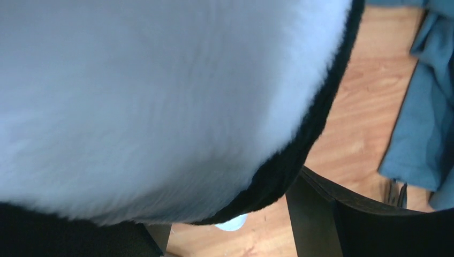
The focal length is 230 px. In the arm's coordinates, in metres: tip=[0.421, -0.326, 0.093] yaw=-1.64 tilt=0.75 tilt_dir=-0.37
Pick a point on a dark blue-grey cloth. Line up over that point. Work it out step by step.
Dark blue-grey cloth: at (418, 160)
Going straight down, the gripper lands at: (209, 137)
Offset right in the picture ≈ 0.271 m
Offset up in the picture ≈ -0.040 m
Picture right, in the arm's axes = (cos(yaw), sin(yaw)) = (cos(-1.64), sin(-1.64)) = (-0.069, -0.998)
Picture up, in the arm's axes = (-sin(yaw), cos(yaw)) = (0.998, -0.069)
Move = offset right × picture right + offset up × picture up = 0.271 × (-0.069, -0.998) + (-0.040) × (0.998, -0.069) = (-0.059, -0.268) m
New position = tip + move = (0.421, -0.326) + (-0.059, -0.268) = (0.362, -0.594) m
Length of the move = √((-0.059)² + (-0.268)²) = 0.274 m
Already lined up (within 0.02 m)? 0.274 ≥ 0.02, so no
